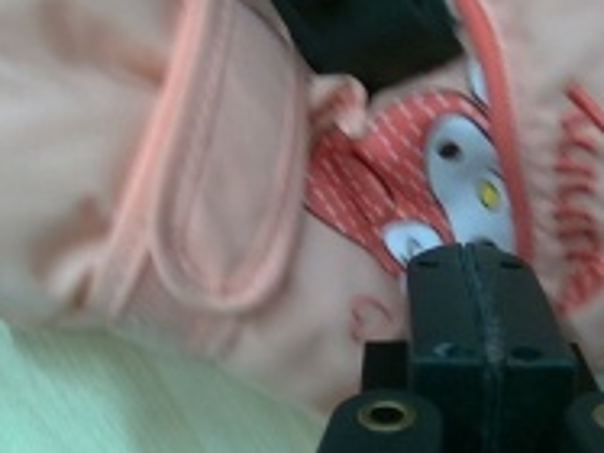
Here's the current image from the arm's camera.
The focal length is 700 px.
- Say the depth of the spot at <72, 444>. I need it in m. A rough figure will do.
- 0.15m
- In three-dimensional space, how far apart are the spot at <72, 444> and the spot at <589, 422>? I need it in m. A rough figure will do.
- 0.12m
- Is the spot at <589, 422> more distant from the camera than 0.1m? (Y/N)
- N
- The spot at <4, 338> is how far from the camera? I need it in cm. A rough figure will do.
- 17cm
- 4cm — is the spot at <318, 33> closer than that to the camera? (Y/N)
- N
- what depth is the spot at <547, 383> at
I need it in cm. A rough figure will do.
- 7cm
